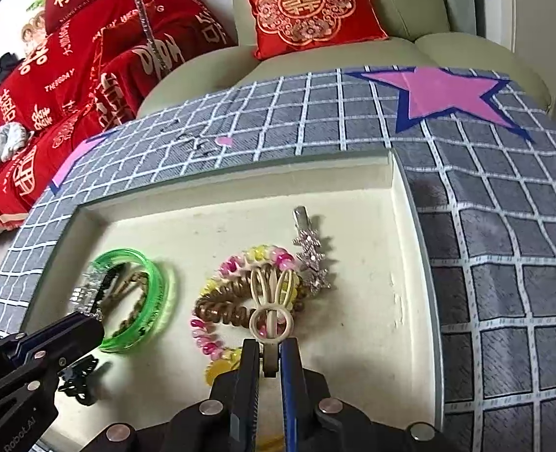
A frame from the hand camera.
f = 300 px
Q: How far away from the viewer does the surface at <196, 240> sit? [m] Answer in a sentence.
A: The surface at <196, 240> appears at a camera distance of 0.219 meters.
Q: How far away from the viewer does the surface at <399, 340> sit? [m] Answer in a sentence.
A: The surface at <399, 340> appears at a camera distance of 0.138 meters.
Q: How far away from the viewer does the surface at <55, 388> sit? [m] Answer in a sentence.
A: The surface at <55, 388> appears at a camera distance of 0.096 meters.
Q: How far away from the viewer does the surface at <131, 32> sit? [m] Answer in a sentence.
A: The surface at <131, 32> appears at a camera distance of 0.810 meters.
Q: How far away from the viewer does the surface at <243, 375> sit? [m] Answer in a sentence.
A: The surface at <243, 375> appears at a camera distance of 0.087 meters.
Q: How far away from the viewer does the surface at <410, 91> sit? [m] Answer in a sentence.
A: The surface at <410, 91> appears at a camera distance of 0.299 meters.
